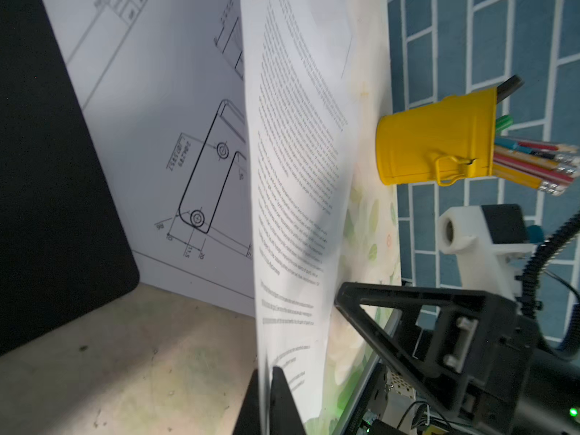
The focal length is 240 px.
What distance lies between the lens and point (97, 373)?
0.085 meters

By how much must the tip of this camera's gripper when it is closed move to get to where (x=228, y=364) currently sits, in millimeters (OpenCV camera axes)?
(-27, 24, 47)

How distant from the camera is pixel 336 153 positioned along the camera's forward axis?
234 millimetres

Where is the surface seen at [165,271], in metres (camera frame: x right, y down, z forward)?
(-0.059, 0.024, 0.108)

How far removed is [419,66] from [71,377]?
0.547m

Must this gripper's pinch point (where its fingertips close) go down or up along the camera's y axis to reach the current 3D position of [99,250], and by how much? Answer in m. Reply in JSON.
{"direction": "up", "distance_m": 0.046}

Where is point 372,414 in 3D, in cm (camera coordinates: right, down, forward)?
(10.5, 23.5, 30.6)

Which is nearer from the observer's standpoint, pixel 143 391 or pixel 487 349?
pixel 143 391

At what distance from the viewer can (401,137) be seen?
0.330 m

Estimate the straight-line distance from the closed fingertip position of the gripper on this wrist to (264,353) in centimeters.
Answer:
0.8

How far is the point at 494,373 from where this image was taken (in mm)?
127

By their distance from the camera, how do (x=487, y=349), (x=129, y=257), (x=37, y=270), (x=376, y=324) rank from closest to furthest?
(x=37, y=270), (x=129, y=257), (x=487, y=349), (x=376, y=324)

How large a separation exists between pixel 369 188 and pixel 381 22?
21.6cm

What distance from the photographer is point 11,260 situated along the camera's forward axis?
0.067 m

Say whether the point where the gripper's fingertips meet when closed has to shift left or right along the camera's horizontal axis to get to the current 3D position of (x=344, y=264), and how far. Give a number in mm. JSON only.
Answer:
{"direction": "right", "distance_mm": 67}

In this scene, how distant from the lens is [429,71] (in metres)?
0.439

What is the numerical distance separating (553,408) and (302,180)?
0.600 feet

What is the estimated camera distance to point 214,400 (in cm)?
12.8

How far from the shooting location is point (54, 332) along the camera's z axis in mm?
75

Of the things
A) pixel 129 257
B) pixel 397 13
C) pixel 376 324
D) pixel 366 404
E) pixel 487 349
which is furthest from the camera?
pixel 397 13

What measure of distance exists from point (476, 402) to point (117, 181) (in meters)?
0.197

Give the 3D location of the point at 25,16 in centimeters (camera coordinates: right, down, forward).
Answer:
(-8.4, -6.0, 7.4)

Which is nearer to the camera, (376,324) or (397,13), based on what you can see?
(376,324)

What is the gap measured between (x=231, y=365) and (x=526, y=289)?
0.636 feet

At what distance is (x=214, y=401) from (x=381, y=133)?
0.337 meters

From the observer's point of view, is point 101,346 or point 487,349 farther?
point 487,349

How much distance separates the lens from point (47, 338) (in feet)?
0.242
